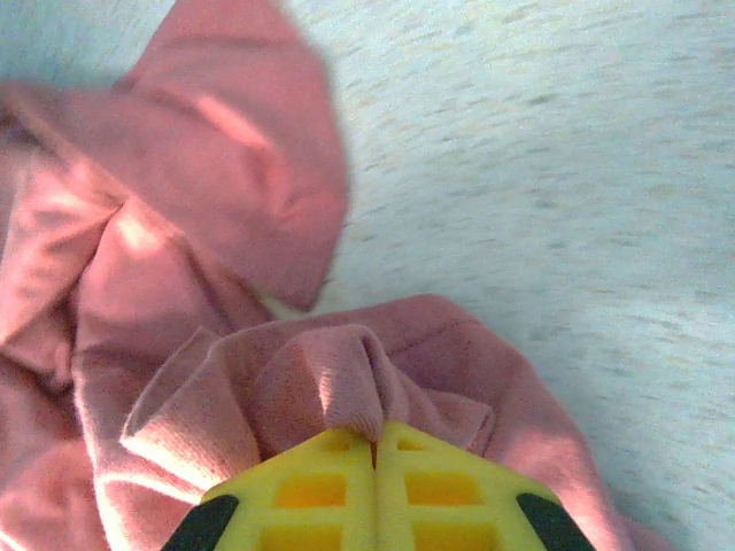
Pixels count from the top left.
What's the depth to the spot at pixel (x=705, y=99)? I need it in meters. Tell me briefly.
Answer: About 0.170m from the camera.
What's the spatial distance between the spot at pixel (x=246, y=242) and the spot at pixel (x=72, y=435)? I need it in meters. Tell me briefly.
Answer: Estimated: 0.117m.
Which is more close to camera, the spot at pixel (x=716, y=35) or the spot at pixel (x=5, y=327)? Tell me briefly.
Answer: The spot at pixel (x=716, y=35), I think.
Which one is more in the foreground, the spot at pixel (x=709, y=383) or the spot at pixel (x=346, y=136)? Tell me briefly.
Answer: The closer one is the spot at pixel (x=709, y=383).
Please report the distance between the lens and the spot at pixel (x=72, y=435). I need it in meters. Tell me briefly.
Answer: It's roughly 0.200m from the lens.
